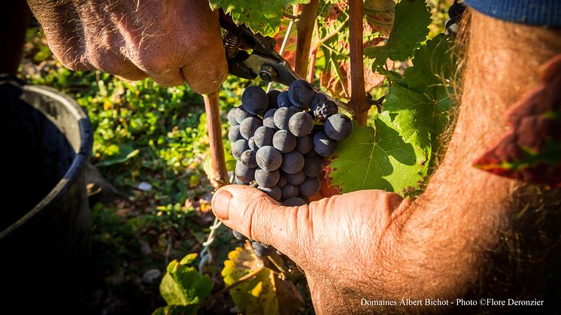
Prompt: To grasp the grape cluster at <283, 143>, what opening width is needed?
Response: about 61 mm

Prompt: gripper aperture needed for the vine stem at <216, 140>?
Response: about 8 mm

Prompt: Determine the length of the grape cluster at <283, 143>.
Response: about 103 mm

